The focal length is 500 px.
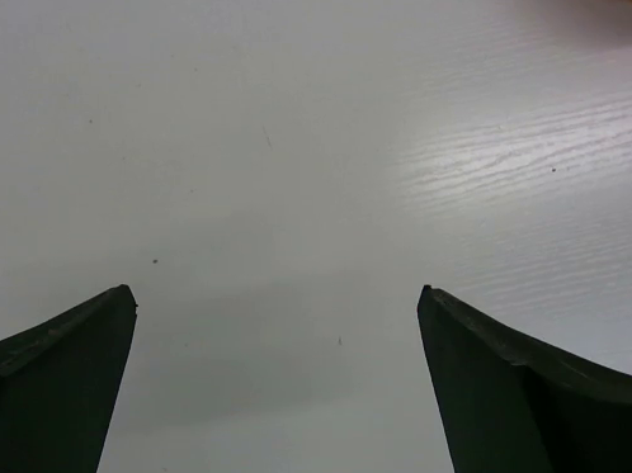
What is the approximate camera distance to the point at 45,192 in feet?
1.06

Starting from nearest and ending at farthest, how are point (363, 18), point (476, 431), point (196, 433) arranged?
1. point (476, 431)
2. point (363, 18)
3. point (196, 433)

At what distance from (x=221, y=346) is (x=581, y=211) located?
23.5 cm

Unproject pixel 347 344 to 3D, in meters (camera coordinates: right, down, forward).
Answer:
(0.019, 0.068, 0.312)

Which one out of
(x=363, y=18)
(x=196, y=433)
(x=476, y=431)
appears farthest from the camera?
(x=196, y=433)

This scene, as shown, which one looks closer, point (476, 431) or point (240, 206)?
point (476, 431)

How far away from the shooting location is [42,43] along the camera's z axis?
1.045ft

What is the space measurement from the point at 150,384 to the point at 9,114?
204 mm

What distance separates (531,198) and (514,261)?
0.128 ft

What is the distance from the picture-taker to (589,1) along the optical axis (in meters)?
0.29

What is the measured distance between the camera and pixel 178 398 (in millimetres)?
323

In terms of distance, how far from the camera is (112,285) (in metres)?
0.32

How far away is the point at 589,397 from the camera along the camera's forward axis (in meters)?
0.07

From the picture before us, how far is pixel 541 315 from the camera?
30.2cm

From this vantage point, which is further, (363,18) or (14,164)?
(14,164)

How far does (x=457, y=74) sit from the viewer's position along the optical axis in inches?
11.76

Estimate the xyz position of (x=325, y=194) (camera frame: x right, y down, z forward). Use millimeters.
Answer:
(6, -26, 309)

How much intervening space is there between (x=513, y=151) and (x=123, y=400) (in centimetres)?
29.4

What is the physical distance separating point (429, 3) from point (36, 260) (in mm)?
301

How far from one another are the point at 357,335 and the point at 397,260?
5.3cm

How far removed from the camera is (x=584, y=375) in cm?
8.0

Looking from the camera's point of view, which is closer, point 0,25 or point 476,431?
point 476,431

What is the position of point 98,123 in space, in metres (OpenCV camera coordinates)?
(-0.142, -0.074, 0.318)
